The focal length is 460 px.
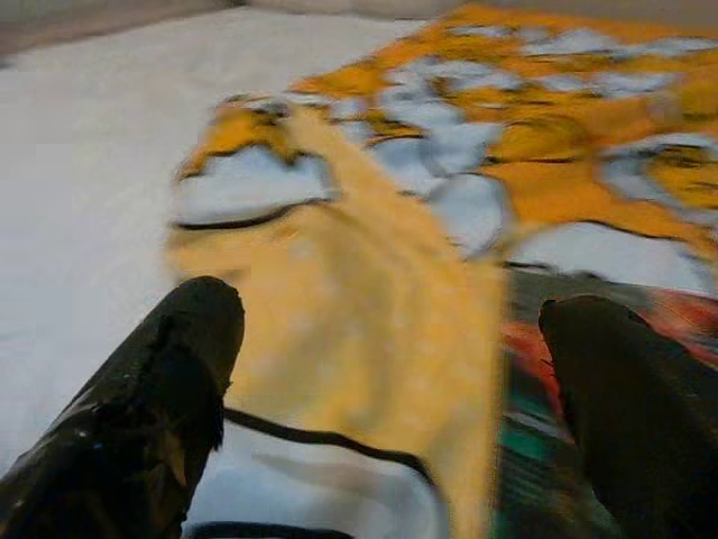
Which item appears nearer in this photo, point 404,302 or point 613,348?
point 613,348

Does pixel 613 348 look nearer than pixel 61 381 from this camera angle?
Yes

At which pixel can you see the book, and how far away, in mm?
[527, 382], 222 mm

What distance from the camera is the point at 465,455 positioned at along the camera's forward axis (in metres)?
0.193

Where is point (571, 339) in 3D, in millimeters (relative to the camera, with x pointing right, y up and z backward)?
(43, -14, -92)

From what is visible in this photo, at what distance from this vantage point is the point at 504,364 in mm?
232

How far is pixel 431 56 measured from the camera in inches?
32.08

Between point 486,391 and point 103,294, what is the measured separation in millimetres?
265

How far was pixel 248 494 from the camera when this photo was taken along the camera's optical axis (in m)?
0.163

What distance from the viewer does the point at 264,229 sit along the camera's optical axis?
283 mm

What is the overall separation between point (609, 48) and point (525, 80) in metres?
0.273

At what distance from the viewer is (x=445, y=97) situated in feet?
2.028

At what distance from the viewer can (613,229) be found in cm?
34.3

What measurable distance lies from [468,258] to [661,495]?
256mm

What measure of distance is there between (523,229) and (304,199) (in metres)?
0.167

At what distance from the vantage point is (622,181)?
40.7 centimetres

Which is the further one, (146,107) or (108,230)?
(146,107)

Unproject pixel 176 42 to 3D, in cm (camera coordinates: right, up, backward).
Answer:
(-41.1, 51.4, -103.2)
